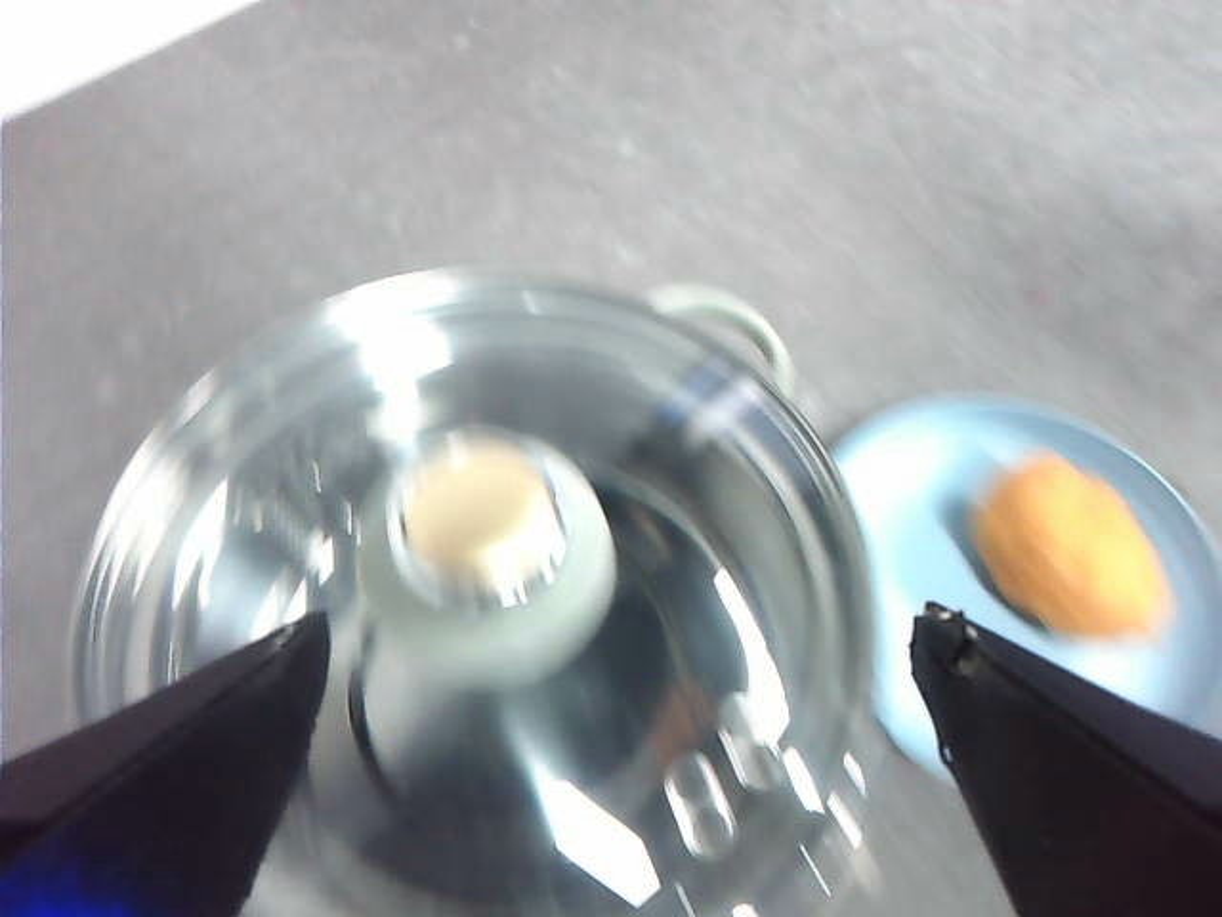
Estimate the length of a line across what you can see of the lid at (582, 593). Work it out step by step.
Actual span ≈ 25.6 cm
Opposite edges: (83, 591), (864, 595)
Span in pixels = sqrt((864 - 83)^2 + (595 - 591)^2) = 781 px
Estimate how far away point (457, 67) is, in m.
0.600
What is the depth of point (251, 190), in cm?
53.7
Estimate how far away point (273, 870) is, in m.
0.261
